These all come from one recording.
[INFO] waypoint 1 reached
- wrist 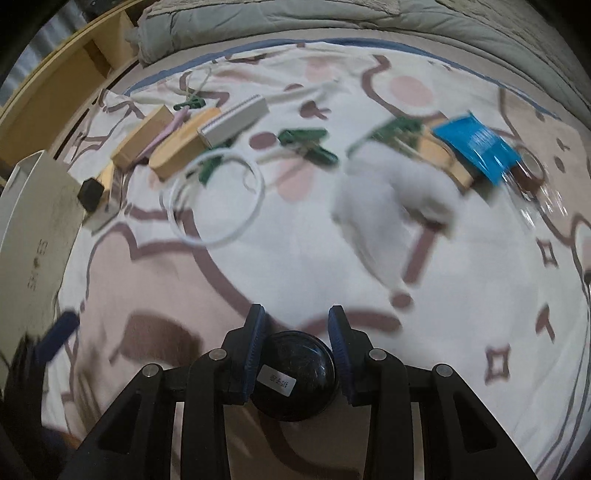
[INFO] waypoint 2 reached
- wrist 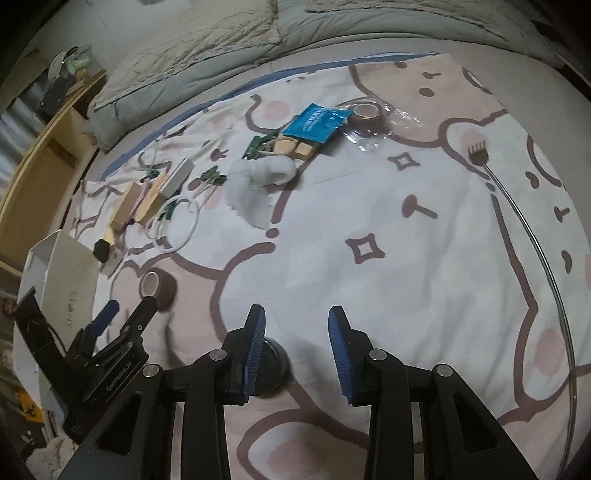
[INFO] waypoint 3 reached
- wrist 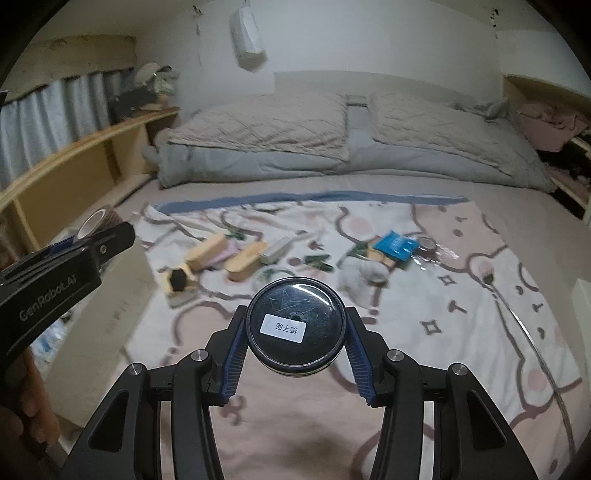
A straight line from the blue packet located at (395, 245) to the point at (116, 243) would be 37.4 cm long.
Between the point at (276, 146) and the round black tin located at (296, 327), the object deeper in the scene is the point at (276, 146).
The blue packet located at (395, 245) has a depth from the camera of 36.0 cm.
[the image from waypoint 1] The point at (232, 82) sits 20.8 cm from the camera.
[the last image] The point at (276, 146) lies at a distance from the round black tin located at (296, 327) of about 75.7 cm.
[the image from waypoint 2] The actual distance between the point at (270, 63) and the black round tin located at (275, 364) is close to 67.3 cm.
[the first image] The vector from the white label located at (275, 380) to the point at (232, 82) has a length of 29.7 cm.
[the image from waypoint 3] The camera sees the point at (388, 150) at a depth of 71.0 cm.
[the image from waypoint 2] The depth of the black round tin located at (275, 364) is 14.7 cm.
